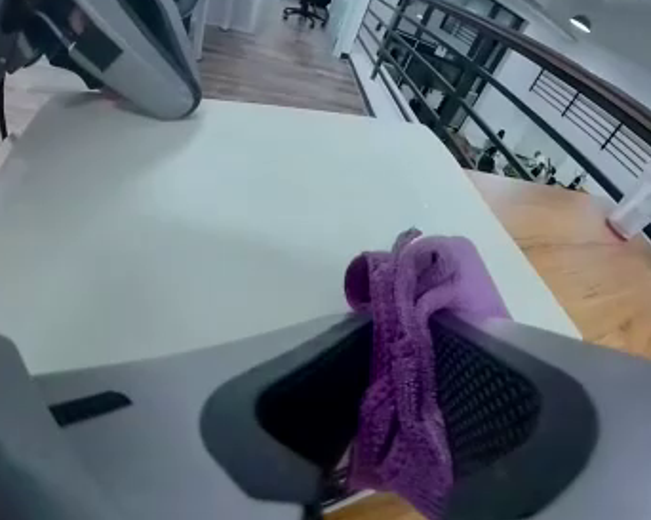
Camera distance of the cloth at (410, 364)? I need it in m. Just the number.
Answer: 0.103
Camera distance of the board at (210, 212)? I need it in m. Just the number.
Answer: 0.144
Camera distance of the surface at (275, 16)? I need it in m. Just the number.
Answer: 3.093
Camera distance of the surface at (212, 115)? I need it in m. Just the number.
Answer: 0.185
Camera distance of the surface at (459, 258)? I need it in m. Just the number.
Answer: 0.106
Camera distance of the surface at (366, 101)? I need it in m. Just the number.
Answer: 2.102
